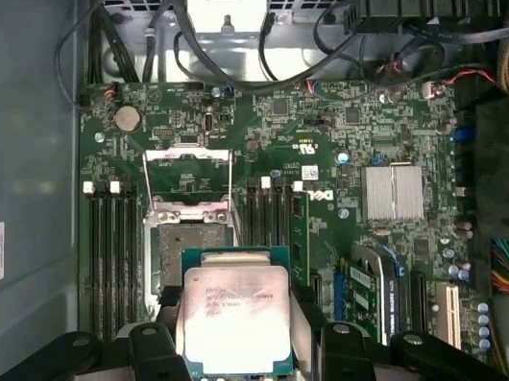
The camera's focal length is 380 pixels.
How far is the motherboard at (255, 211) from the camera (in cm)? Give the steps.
Real size ~ 30.5 cm
Endpoints: (79, 202), (469, 223)
Apparent size = sqrt((469 - 79)**2 + (223 - 202)**2) = 391 px
Distance from the camera = focal length * real size / apparent size = 380 * 30.5 / 391 = 29.6 cm
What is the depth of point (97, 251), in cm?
30.0
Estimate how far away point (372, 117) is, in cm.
30.7
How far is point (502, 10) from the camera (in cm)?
23.7
